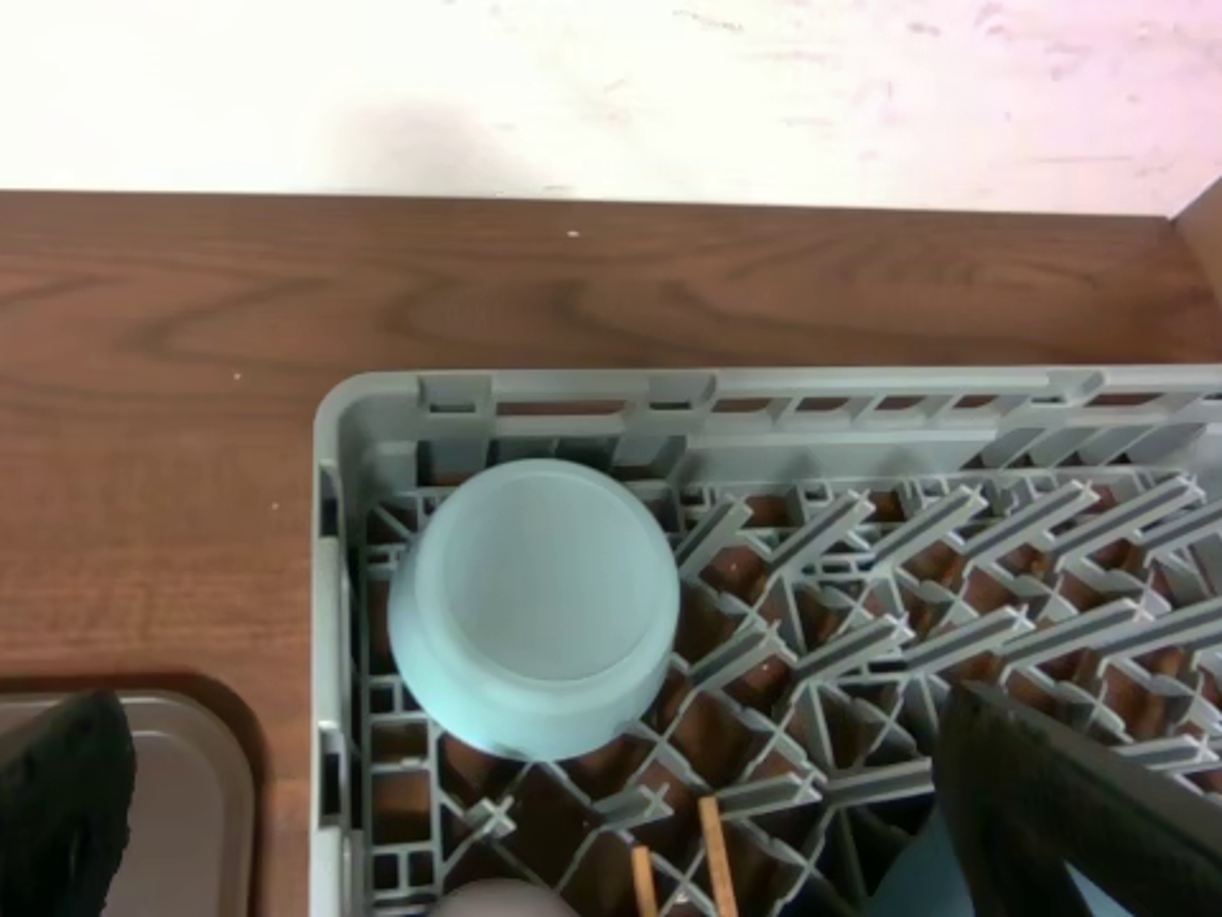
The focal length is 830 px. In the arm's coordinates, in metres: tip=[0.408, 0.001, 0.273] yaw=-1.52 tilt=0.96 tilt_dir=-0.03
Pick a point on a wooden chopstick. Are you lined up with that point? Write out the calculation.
Wooden chopstick: pixel (706, 803)
Where the gripper would land if lowered vertically: (440, 884)
Gap right in the image ≈ 0.109 m
Gap up in the image ≈ 0.031 m
Image right, in the arm's axes = (cos(yaw), sin(yaw)) = (cos(-1.52), sin(-1.52)) = (0.051, -0.999)
Image up, in the arm's axes = (-sin(yaw), cos(yaw)) = (0.999, 0.051)
Move = gap right * image right + gap up * image up = 0.109 * (0.051, -0.999) + 0.031 * (0.999, 0.051) = (0.037, -0.107) m
Target = tip + move = (0.408, 0.001) + (0.037, -0.107) = (0.445, -0.106) m
Length of the move = sqrt(0.037^2 + (-0.107)^2) = 0.113 m
Lined up (within 0.02 m)? 0.113 >= 0.02, so no
